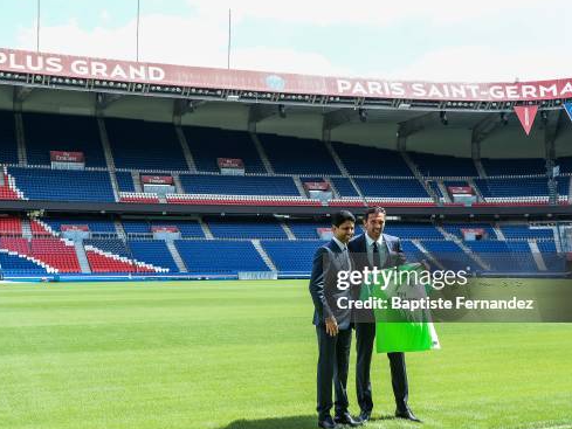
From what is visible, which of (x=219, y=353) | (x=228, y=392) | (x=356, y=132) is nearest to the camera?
(x=228, y=392)

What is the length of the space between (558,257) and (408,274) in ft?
133

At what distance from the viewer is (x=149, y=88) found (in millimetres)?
46323

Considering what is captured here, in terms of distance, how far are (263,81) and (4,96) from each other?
62.8 feet

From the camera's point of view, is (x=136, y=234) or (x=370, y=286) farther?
(x=136, y=234)

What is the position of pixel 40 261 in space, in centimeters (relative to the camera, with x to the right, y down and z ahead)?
(-1529, 292, 4289)

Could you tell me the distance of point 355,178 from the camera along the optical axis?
57.6 m

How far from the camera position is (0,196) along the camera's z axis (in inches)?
1783

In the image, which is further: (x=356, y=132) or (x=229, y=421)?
(x=356, y=132)

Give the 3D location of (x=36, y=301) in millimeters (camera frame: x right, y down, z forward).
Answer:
(-8850, 3076, 24477)

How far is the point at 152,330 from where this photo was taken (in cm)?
1532

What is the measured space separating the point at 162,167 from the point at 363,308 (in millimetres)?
46932

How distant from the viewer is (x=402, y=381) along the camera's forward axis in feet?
23.4

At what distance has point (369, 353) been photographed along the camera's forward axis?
709 cm

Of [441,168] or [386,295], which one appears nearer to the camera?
[386,295]

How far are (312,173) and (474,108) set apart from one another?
13.4 m

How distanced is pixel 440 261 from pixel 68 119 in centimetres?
4833

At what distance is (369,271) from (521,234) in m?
52.8

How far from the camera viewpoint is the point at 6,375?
31.1 feet

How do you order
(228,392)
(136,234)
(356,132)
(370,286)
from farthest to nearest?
(356,132), (136,234), (228,392), (370,286)

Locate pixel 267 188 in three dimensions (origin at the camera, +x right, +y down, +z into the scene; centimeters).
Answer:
(-145, -199, 5381)

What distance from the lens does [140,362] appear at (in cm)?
1074

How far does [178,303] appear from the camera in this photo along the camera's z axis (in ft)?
78.4
